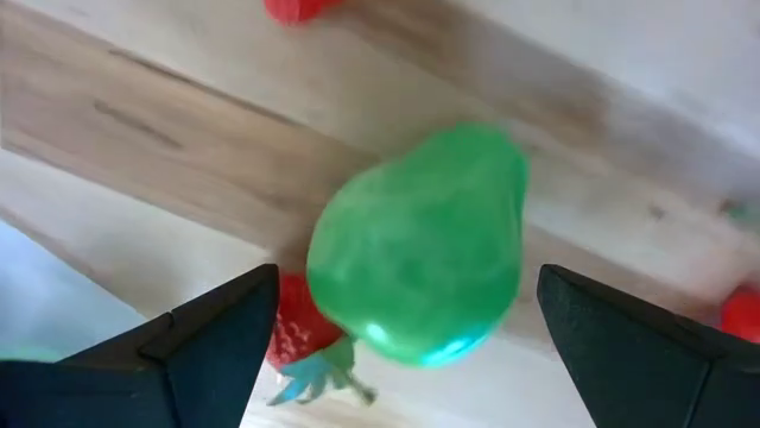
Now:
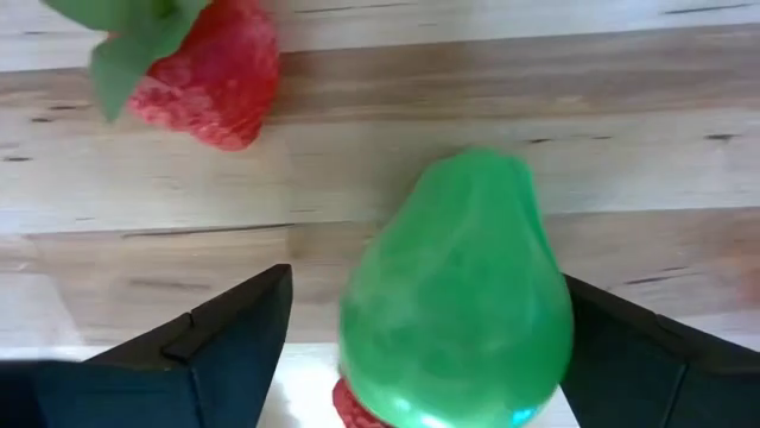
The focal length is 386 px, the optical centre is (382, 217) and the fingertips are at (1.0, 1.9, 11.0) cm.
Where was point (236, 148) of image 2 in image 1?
[282, 17]
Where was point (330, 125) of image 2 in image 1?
[371, 48]
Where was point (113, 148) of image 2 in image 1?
out of view
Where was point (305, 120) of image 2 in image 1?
[357, 31]
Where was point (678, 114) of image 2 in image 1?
[640, 179]
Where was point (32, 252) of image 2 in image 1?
out of view
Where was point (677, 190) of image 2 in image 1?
[610, 239]
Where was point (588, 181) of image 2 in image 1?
[544, 196]
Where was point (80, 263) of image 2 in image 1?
[37, 52]
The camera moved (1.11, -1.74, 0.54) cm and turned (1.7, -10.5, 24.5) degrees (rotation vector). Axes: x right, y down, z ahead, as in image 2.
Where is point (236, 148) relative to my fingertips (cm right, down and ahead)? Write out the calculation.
In image 1: (282, 17)
Lens distortion: small
With the camera's turn undone = (282, 17) rotated by (-1.7, 10.5, -24.5) degrees = (287, 81)
Shift in y = 81 - 148 = -67 px
Pixels from centre = 81 - 217 = -136 px
Depth = (focal length · move down - pixels from centre · move ahead) / shift = (386 · (-1.74) - (-136) · 0.54) / (-67) = (-671.64 - (-73.44)) / (-67) = -598.2 / (-67) = 8.9 cm
Right of the camera = (x - centre x) · depth / focal length = (236 - 382) · 8.9 / 386 = -3.4 cm
Down from the camera = (y - centre y) · depth / focal length = (148 - 217) · 8.9 / 386 = -1.6 cm
Offset = (right, down, depth) - fingertips = (-3.4, -1.6, 8.9) - (1.0, 1.9, 11.0) = (-4.4, -3.5, -2.1) cm
Would the fingertips close on that exact spot? no
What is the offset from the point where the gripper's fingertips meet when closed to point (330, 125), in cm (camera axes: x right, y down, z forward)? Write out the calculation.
In image 1: (371, 48)
Lens distortion: small
With the camera's turn undone = (371, 48) rotated by (-1.7, 10.5, -24.5) degrees = (374, 67)
Shift in y = 67 - 125 = -58 px
Pixels from centre = 67 - 217 = -150 px
Depth = (focal length · move down - pixels from centre · move ahead) / shift = (386 · (-1.74) - (-150) · 0.54) / (-58) = (-671.64 - (-81)) / (-58) = -590.64 / (-58) = 10.2 cm
Right of the camera = (x - centre x) · depth / focal length = (330 - 382) · 10.2 / 386 = -1.4 cm
Down from the camera = (y - centre y) · depth / focal length = (125 - 217) · 10.2 / 386 = -2.4 cm
Offset = (right, down, depth) - fingertips = (-1.4, -2.4, 10.2) - (1.0, 1.9, 11.0) = (-2.4, -4.3, -0.8) cm
Would the fingertips close on that exact spot? no
